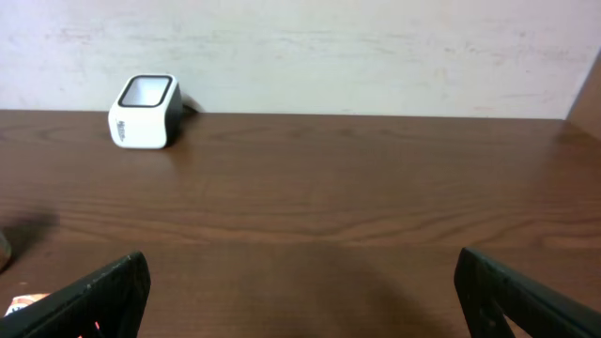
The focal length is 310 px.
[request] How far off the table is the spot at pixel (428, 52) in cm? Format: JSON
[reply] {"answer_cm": 12}
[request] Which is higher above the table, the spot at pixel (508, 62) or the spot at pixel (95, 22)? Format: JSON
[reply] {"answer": "spot at pixel (95, 22)"}
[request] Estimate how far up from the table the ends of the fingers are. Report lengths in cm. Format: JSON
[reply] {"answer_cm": 16}
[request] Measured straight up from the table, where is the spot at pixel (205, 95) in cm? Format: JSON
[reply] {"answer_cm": 4}
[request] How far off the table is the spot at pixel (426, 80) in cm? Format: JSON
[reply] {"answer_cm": 7}
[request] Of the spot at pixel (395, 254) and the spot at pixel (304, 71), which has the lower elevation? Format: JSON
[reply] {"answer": "spot at pixel (395, 254)"}
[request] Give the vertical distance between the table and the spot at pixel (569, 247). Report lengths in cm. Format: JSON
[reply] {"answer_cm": 0}
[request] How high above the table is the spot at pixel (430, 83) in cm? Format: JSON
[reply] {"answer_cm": 6}
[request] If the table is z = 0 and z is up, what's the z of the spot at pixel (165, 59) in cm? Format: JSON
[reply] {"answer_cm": 10}
